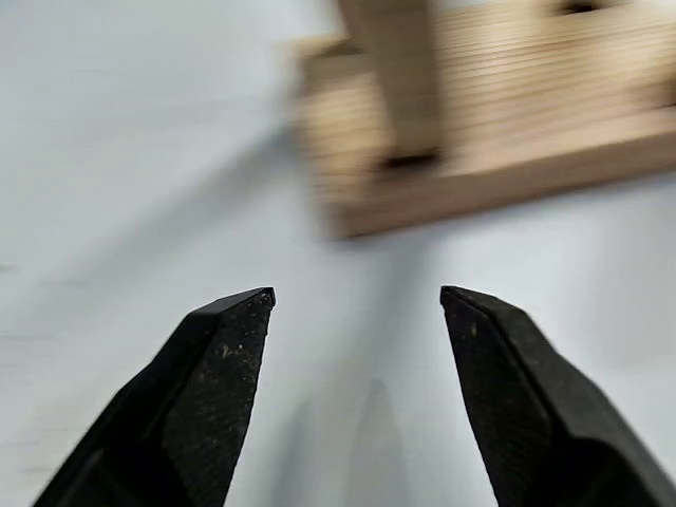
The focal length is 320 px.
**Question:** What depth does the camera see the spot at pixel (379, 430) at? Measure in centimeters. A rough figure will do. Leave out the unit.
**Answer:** 12

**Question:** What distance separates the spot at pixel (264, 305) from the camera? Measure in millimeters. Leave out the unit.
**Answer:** 96

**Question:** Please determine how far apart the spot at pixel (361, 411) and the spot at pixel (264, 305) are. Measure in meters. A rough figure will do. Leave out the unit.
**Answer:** 0.06

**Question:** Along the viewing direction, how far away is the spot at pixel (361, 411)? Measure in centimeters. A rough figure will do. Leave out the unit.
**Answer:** 12

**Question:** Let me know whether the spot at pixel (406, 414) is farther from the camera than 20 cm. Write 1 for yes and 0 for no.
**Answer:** 0

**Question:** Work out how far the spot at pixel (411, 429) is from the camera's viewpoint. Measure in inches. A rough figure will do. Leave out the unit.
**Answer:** 5

